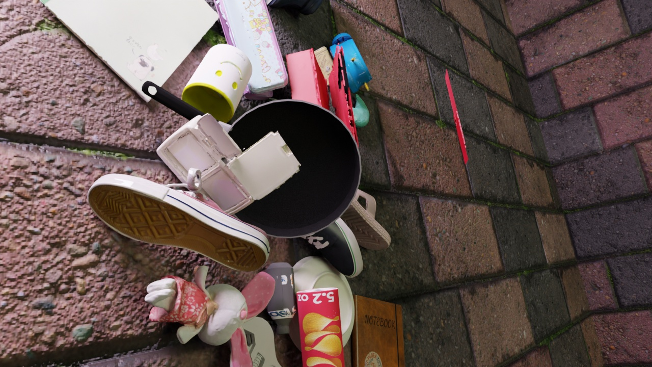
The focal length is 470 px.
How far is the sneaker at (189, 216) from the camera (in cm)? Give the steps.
Edges: (86, 193), (269, 248)
True size across the line of sight ≈ 25.5 cm
Apparent size = √((269 - 86)² + (248 - 193)²) = 191 px
Depth = focal length · true size / apparent size = 470 · 25.5 / 191 = 62.7 cm
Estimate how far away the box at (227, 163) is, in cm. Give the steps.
Edges: (195, 117), (264, 197)
True size across the line of sight ≈ 14.2 cm
Apparent size = √((264 - 195)² + (197 - 117)²) = 106 px
Depth = focal length · true size / apparent size = 470 · 14.2 / 106 = 63.0 cm
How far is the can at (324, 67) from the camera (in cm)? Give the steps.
Edges: (315, 50), (328, 84)
True size across the line of sight ≈ 8.1 cm
Apparent size = √((328 - 315)² + (84 - 50)²) = 36 px
Depth = focal length · true size / apparent size = 470 · 8.1 / 36 = 105.8 cm
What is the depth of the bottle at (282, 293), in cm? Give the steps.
Edges: (278, 262), (282, 333)
True size across the line of sight ≈ 11.5 cm
Apparent size = √((282 - 278)² + (333 - 262)²) = 71 px
Depth = focal length · true size / apparent size = 470 · 11.5 / 71 = 76.1 cm
